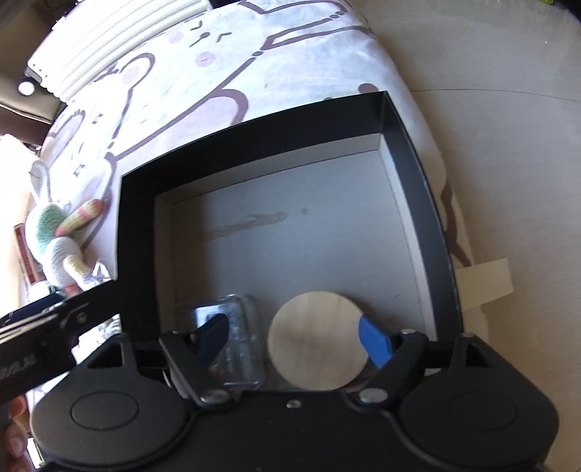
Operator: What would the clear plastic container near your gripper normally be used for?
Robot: Holding small items
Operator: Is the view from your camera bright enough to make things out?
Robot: Yes, it's adequately lit
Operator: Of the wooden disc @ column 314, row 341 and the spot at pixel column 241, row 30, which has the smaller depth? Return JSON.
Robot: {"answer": "wooden disc @ column 314, row 341"}
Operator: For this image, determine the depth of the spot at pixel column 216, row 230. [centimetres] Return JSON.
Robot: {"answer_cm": 21.0}
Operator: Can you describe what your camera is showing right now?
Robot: My black gripper with blue tips is over an open black box with a grey interior holding a round wooden disc and a clear plastic object, with patterned fabric and a knitted-looking toy beside it.
